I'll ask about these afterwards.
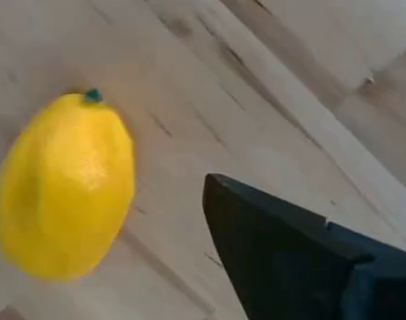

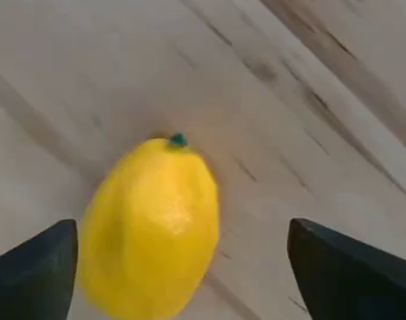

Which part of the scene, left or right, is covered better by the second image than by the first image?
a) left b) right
a
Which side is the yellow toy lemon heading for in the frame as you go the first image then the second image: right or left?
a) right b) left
a
